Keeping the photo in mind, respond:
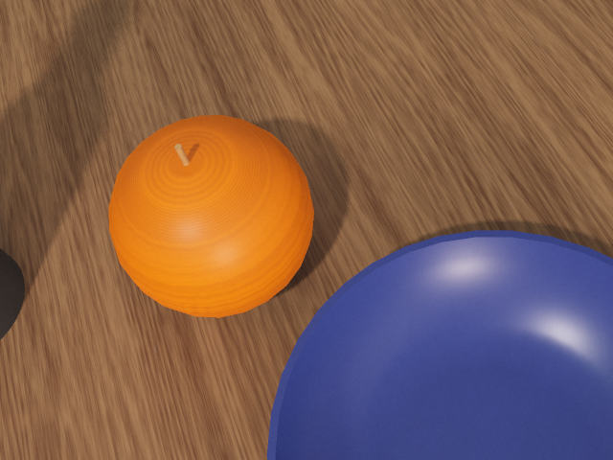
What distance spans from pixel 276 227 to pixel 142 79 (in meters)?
0.176

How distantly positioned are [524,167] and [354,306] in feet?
0.379

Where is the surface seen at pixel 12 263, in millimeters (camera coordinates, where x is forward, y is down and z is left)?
(308, 16, 141)

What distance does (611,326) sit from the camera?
9.71 inches

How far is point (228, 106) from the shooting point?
0.349m

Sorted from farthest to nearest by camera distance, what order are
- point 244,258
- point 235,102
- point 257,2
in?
point 257,2, point 235,102, point 244,258

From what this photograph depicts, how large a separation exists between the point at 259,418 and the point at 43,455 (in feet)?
0.303

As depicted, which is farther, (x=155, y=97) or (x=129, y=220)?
(x=155, y=97)

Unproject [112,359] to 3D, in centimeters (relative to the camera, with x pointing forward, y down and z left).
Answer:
(28.5, 5.8, 8.6)

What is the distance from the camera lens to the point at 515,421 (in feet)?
0.809

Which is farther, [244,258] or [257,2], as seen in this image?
[257,2]

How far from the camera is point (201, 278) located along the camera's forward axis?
9.23 inches

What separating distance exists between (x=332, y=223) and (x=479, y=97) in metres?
0.103

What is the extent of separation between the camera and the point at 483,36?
349 millimetres

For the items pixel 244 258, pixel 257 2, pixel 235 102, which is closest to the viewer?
pixel 244 258

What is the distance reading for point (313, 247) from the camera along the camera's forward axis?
11.79 inches

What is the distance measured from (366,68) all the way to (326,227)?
0.100 metres

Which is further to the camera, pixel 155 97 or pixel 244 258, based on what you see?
pixel 155 97

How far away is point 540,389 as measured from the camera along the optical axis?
0.251 metres

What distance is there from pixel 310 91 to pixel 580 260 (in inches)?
6.58

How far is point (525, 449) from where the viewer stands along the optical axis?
241mm

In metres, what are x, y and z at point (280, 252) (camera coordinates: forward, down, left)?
(0.242, 0.009, 0.010)

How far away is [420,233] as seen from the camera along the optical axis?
0.970 feet
